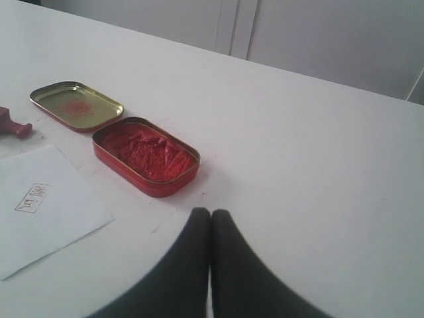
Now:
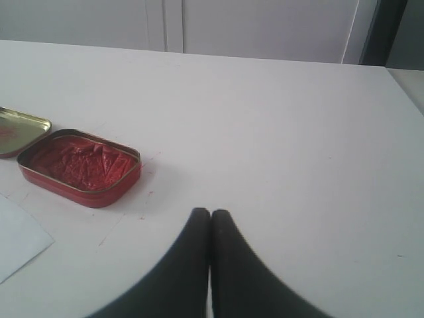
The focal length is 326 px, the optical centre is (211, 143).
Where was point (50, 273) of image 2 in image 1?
[108, 248]
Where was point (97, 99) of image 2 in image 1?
[165, 92]
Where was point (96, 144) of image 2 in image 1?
[161, 137]
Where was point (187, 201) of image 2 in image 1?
[236, 209]
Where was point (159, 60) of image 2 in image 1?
[226, 64]
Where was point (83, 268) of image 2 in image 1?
[136, 250]
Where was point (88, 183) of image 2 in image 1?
[149, 172]
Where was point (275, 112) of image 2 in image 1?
[333, 139]
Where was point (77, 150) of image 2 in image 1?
[144, 138]
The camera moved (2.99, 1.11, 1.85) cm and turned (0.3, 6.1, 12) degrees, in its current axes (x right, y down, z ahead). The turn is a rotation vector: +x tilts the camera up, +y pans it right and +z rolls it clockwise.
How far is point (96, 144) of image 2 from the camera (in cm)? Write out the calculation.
Match in image 1: (161, 137)
Lens distortion: small
Corrected for the turn = (161, 137) rotated by (-0.3, -6.1, -12) degrees = (125, 153)
Disparity in x = 125 - 96 = 29 px
Pixels from centre = 125 - 211 = -86 px
Depth = (focal length * move right - pixels from centre * move ahead) / disparity = (326 * 2.99 - (-86) * 1.85) / 29 = (974.74 - (-159.1)) / 29 = 1133.84 / 29 = 39.1 cm
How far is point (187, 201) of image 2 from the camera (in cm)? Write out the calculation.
Match in image 1: (236, 209)
Lens distortion: small
Corrected for the turn = (236, 209) rotated by (-0.3, -6.1, -12) degrees = (215, 207)
Disparity in x = 215 - 187 = 28 px
Pixels from centre = 215 - 211 = 4 px
Depth = (focal length * move right - pixels from centre * move ahead) / disparity = (326 * 2.99 - 4 * 1.85) / 28 = (974.74 - 7.4) / 28 = 967.34 / 28 = 34.5 cm
